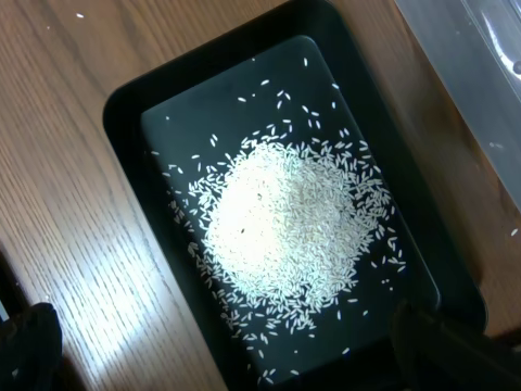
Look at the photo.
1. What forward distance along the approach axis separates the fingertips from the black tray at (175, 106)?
8.6 inches
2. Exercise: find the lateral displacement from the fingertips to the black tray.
Left: 1.5 inches
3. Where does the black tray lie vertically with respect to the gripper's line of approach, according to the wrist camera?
Up: 0.4 inches
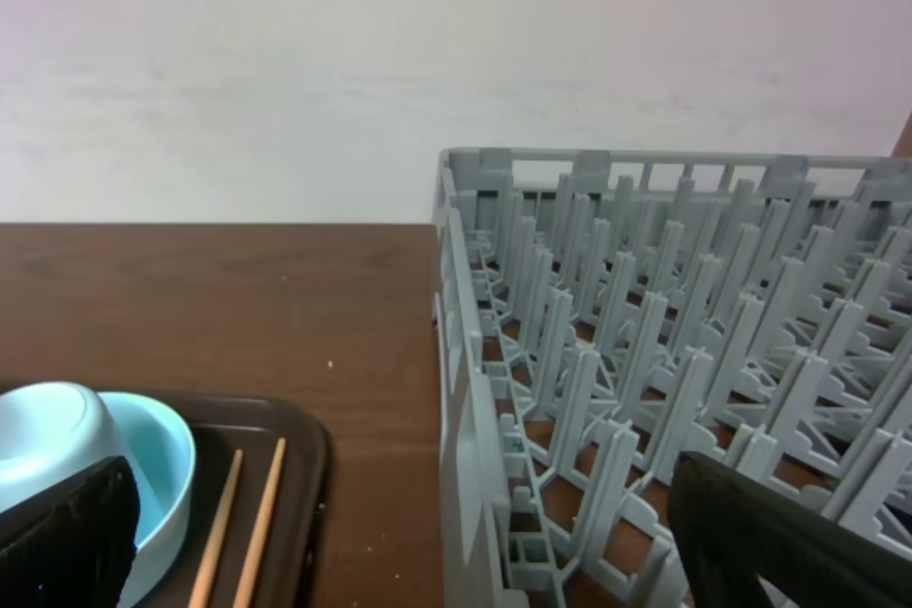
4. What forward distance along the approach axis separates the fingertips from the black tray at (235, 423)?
8.1 inches
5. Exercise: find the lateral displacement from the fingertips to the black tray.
Left: 3.8 inches
